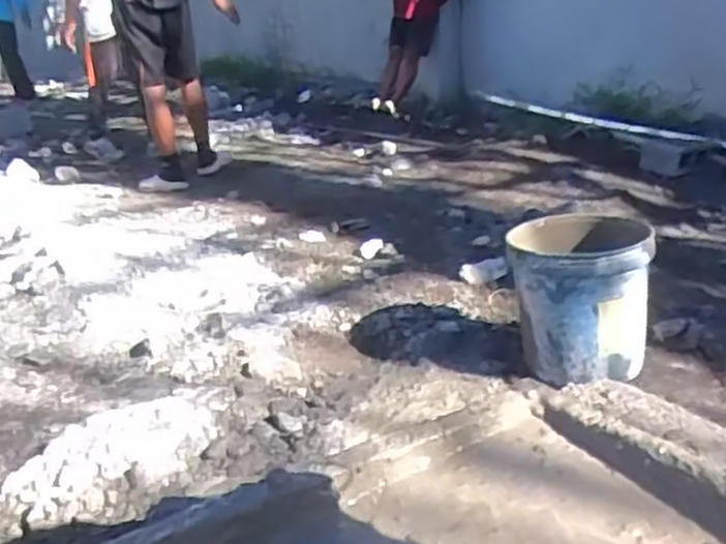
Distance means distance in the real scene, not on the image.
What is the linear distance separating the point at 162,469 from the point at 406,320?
88.6 cm

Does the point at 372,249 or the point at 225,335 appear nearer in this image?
the point at 225,335

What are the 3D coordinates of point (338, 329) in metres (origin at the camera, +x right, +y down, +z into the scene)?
(-0.069, 0.164, 2.211)

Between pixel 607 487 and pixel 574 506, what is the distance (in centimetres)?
8.1

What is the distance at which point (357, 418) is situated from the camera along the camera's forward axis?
5.564ft

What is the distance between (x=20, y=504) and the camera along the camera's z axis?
151.4 cm

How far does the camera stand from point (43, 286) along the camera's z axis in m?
2.629

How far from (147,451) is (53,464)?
187 millimetres

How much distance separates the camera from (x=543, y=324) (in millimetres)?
1781

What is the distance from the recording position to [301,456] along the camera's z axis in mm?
1543

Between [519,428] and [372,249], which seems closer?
[519,428]

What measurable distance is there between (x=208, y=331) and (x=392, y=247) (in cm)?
85.7

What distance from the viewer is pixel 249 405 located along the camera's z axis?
1.770m

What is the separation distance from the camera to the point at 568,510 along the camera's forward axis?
44.80 inches

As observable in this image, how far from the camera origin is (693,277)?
8.674ft

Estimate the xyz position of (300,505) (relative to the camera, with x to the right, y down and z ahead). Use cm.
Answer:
(-8.8, 33.0, 109.7)

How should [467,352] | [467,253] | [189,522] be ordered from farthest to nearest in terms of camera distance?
[467,253] > [467,352] > [189,522]

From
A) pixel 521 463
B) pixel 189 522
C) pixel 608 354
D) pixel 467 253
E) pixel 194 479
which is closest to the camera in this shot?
pixel 189 522

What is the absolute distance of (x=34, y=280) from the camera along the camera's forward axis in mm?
2713

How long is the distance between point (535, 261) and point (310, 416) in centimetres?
60.5

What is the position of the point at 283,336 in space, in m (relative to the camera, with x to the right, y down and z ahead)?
(-0.217, 0.177, 2.128)

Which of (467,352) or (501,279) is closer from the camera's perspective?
(467,352)

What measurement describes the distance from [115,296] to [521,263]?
1.331 m
